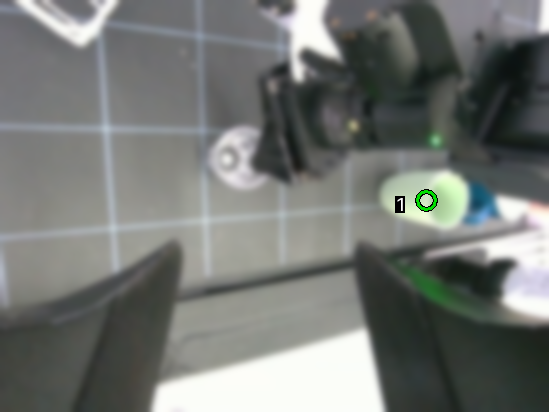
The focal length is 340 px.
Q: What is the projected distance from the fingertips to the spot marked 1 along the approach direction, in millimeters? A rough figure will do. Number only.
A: 197
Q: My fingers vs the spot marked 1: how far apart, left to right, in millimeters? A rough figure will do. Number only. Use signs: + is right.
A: 197
